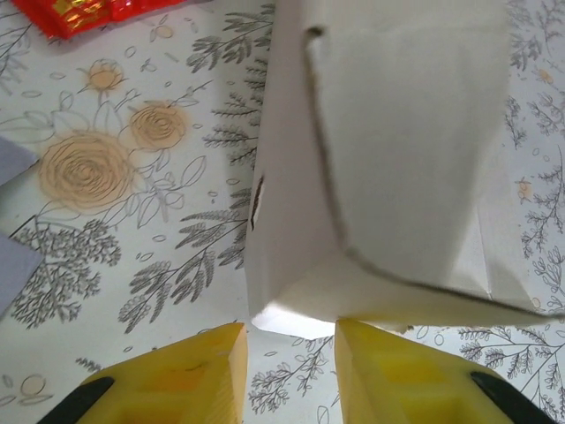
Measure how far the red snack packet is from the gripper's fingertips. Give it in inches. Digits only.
7.4

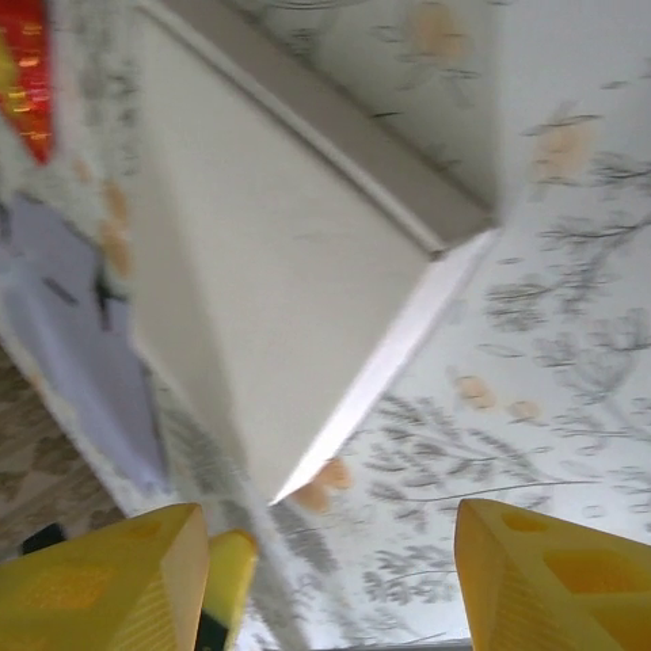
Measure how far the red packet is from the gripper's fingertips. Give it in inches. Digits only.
12.4

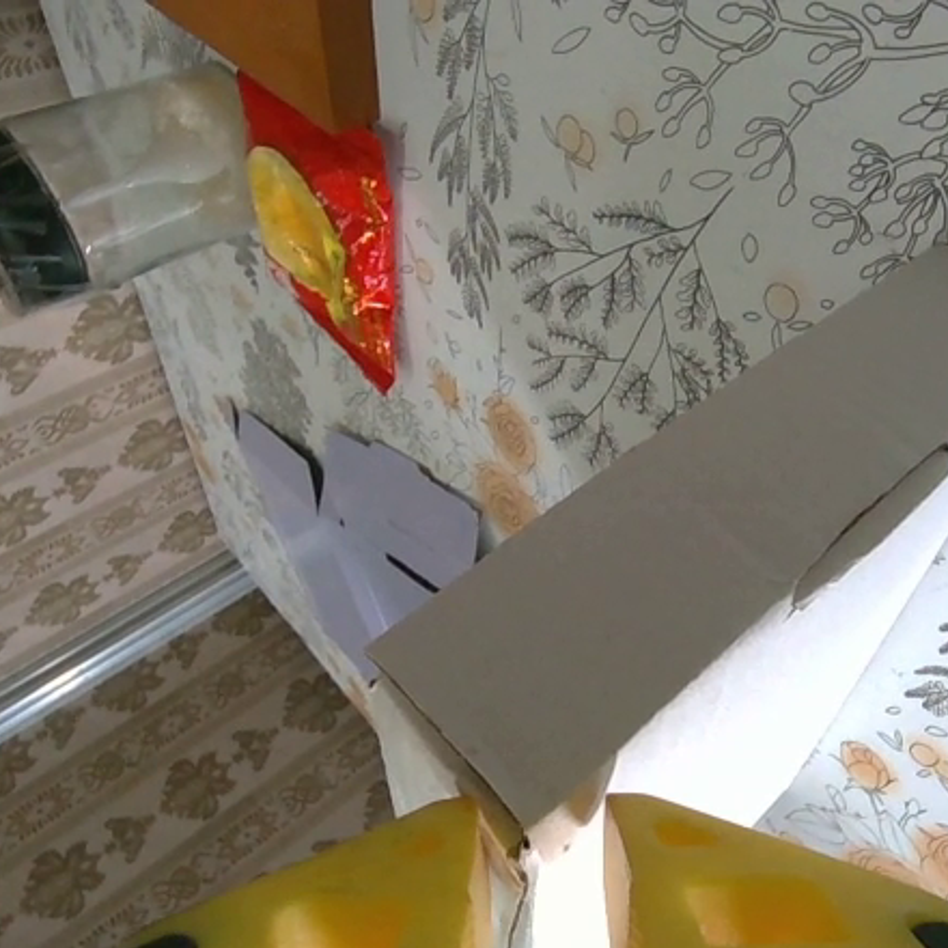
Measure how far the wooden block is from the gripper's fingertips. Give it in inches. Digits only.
9.4

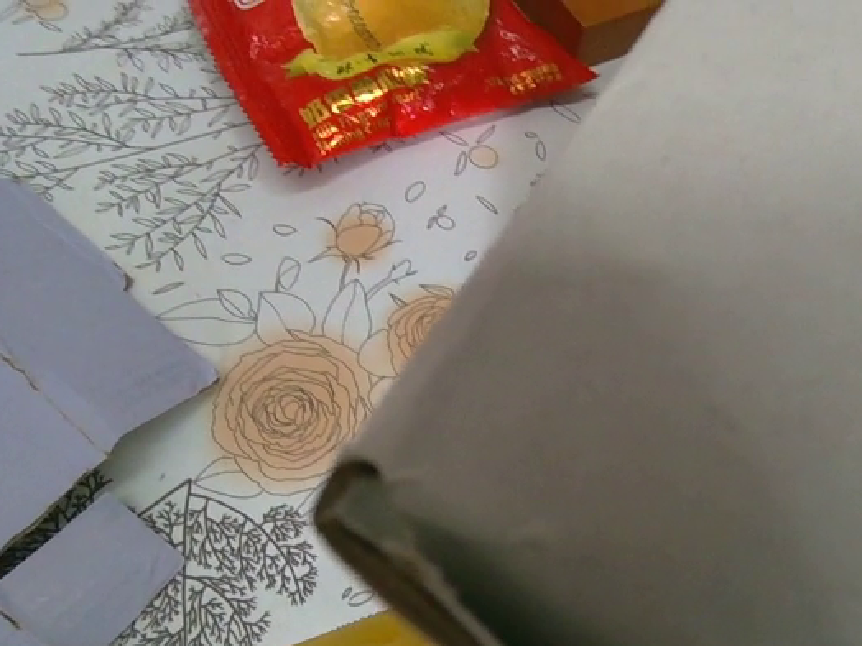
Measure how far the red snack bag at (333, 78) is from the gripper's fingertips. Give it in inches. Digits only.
6.5

